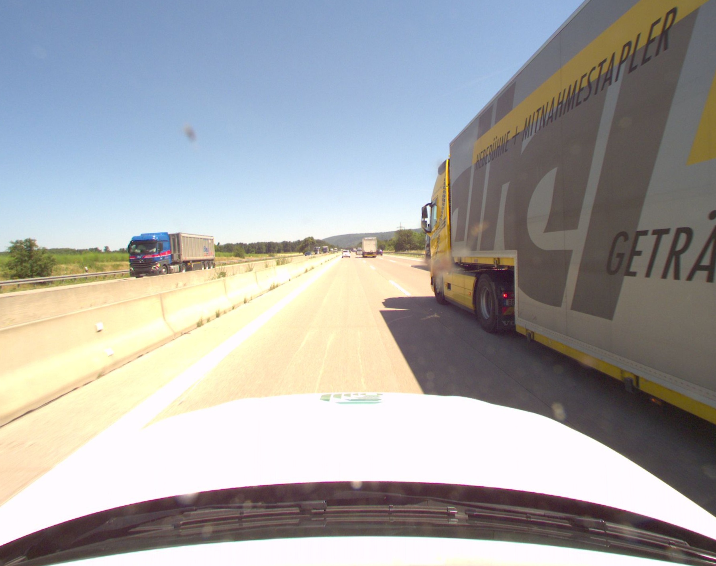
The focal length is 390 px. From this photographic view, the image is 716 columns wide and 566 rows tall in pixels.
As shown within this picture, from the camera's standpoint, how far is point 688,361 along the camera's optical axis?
2.97 m

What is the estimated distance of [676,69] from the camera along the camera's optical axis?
284 cm

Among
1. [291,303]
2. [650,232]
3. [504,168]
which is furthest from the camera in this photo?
[291,303]

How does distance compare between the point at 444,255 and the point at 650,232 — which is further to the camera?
the point at 444,255

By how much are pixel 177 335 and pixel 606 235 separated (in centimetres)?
670

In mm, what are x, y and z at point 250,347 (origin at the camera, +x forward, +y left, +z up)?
(6126, 1701, -979)

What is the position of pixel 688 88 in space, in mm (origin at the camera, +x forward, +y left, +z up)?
(2750, -2380, 1390)

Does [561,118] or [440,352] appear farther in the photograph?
[440,352]

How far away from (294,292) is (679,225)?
12237 mm

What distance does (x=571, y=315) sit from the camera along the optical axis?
4.54 metres

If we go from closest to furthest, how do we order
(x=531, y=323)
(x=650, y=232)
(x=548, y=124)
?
(x=650, y=232) < (x=548, y=124) < (x=531, y=323)

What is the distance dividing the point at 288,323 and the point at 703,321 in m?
6.54

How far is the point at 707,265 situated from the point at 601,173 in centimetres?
139

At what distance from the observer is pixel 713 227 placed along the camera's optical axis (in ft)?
8.87

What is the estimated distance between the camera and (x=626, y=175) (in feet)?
11.0

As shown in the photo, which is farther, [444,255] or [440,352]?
[444,255]

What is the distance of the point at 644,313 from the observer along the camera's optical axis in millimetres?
3369

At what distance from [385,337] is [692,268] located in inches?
175

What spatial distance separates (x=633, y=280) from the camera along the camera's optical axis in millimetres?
3452

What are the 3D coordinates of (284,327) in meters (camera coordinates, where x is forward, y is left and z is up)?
(7.74, 1.48, -0.84)

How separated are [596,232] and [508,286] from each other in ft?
7.47

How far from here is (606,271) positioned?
379 centimetres

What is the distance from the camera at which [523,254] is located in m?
5.56
